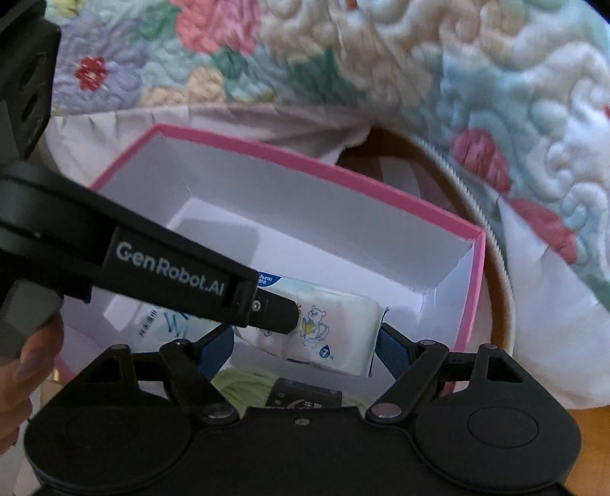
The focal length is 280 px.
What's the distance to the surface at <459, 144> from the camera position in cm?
13.4
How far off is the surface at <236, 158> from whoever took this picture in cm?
20.9
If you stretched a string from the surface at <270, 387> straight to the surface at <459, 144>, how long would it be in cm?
18.1
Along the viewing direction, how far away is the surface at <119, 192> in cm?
21.1
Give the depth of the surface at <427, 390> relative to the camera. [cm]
6.6
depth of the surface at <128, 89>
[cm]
22.4
